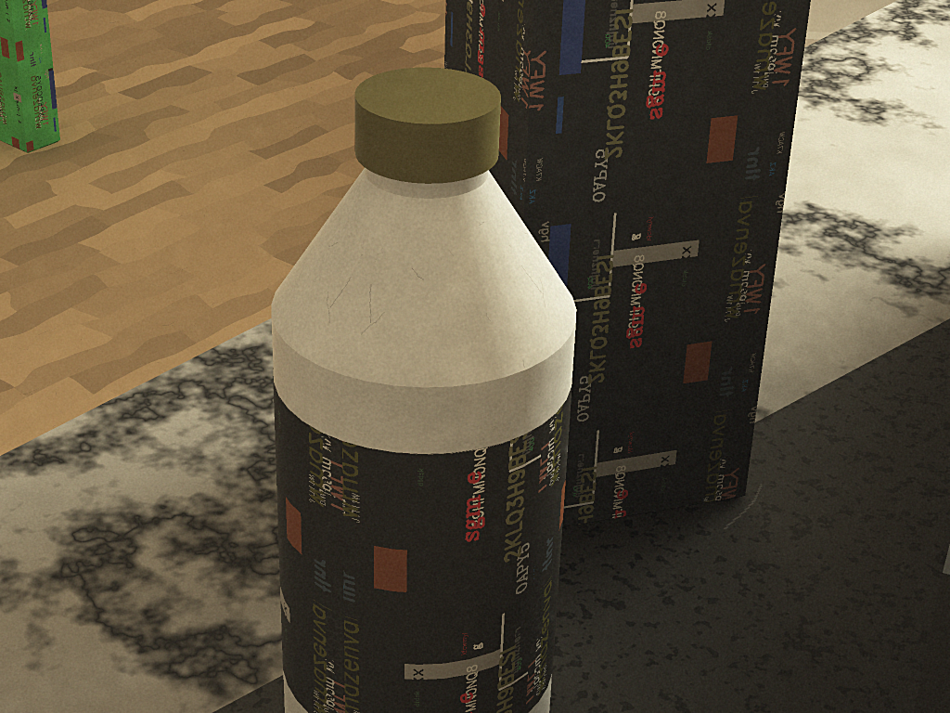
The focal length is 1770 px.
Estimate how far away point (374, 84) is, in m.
0.366
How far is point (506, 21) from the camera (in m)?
0.446
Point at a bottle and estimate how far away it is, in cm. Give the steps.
Location: (421, 423)
Endpoints: (274, 390), (571, 390)
Size in the image = 571 − 274 = 297 px
Physical size ≈ 6.5 cm
Depth = focal length × physical size / size in the image = 1770 × 6.5 / 297 = 38.7 cm
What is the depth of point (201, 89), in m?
2.844
